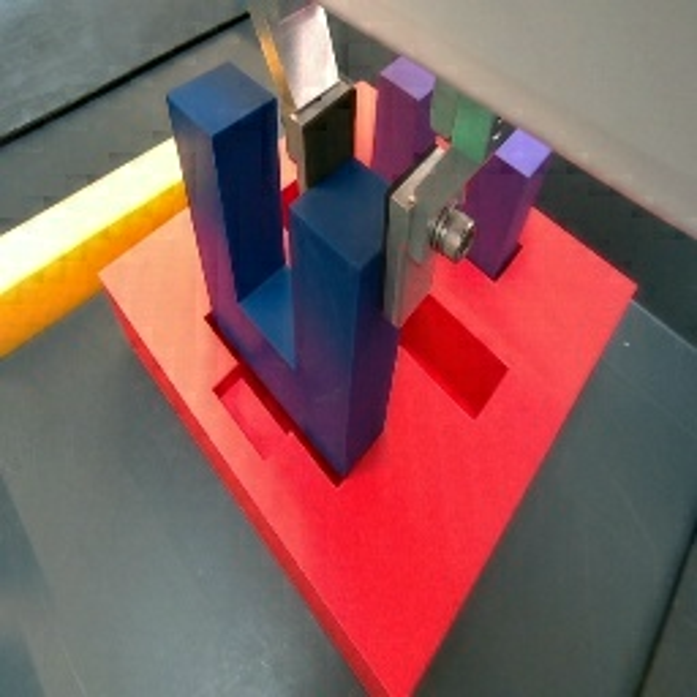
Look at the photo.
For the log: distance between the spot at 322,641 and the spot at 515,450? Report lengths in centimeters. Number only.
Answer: 12.1
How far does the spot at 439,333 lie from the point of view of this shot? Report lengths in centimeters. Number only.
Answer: 25.8
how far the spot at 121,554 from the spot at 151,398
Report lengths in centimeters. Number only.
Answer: 7.3
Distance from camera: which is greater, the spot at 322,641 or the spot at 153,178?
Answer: spot at 153,178
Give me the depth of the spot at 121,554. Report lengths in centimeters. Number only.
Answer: 23.0
